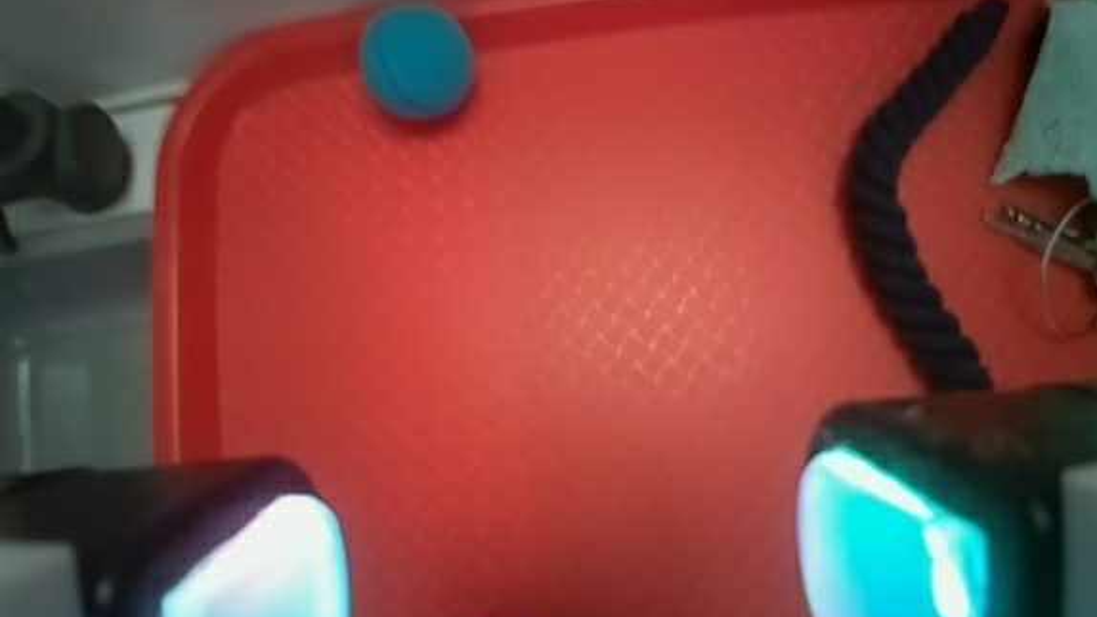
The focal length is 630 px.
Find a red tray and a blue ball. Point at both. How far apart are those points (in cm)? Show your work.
Red tray: at (549, 329), depth: about 23.1 cm
Blue ball: at (417, 58), depth: about 22.1 cm
Offset in the image plane: about 10.7 cm
Depth offset = 23.1 - 22.1 = 1.0 cm
Distance = sqrt(offset in the image plane^2 + depth offset^2) = sqrt(10.7^2 + 1.0^2) = 10.7 cm
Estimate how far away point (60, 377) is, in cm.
23.9
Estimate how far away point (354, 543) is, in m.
0.220
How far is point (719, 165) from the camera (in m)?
0.241
